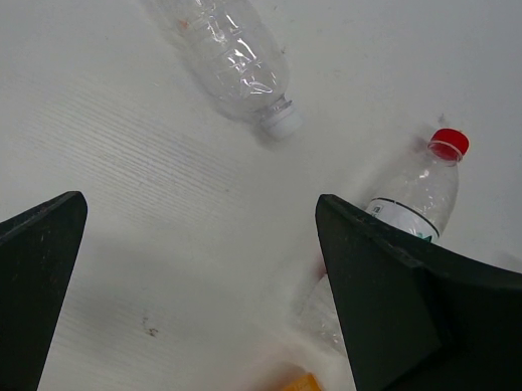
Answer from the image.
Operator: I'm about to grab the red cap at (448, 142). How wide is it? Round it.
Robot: 3 cm.
